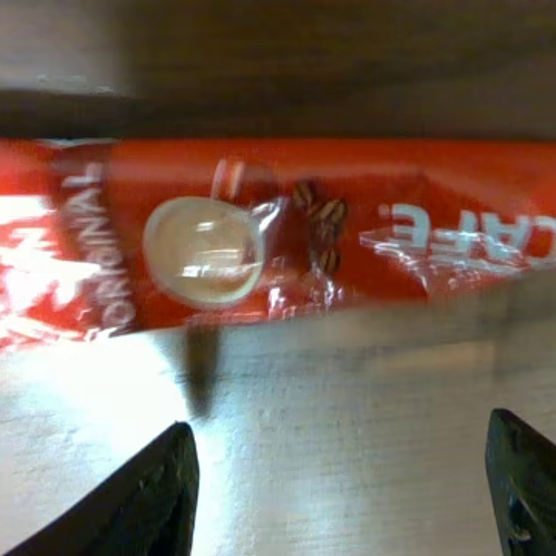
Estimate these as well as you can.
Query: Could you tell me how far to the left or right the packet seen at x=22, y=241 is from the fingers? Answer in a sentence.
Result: Taken left-right from the claw, the packet seen at x=22, y=241 is located 42 mm to the left.
